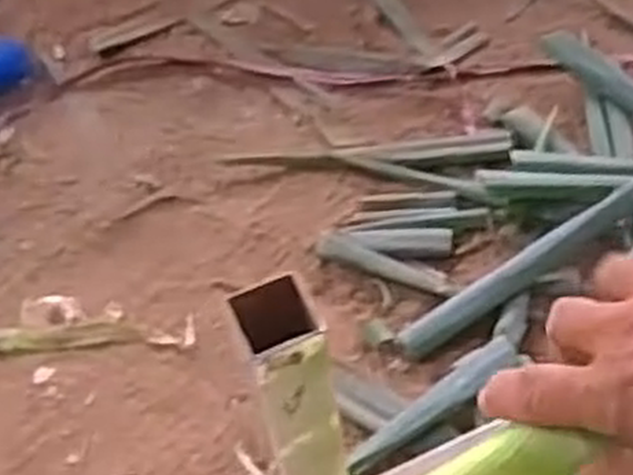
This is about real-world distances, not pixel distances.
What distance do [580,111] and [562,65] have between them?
4.7cm

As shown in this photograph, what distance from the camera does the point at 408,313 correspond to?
2.588ft

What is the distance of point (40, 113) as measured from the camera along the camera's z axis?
36.66 inches

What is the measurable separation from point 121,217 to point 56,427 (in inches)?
7.42

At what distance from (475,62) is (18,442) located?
51.0 cm

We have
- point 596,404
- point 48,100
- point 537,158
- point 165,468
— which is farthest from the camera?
point 48,100

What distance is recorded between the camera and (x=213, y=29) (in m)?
0.980

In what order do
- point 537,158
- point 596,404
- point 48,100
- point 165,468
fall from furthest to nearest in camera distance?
1. point 48,100
2. point 537,158
3. point 165,468
4. point 596,404

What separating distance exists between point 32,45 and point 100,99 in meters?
0.102

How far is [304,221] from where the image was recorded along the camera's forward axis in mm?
845

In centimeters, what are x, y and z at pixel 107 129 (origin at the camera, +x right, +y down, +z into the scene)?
(-18.5, -9.6, 91.5)

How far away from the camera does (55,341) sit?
0.797 m

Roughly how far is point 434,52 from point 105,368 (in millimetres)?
417

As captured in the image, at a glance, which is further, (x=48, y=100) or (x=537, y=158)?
(x=48, y=100)

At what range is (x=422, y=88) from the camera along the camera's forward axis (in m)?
0.923

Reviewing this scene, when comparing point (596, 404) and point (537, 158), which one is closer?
point (596, 404)

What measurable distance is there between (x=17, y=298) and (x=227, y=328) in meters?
0.174

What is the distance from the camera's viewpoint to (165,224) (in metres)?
0.856

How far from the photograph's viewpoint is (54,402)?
2.513 feet

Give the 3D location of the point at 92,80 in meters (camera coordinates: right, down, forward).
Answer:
(-0.207, -0.146, 0.956)

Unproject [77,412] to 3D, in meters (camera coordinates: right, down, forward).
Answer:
(-0.175, 0.128, 0.761)

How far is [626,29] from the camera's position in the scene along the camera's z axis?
94.9 centimetres

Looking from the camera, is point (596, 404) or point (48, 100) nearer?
point (596, 404)
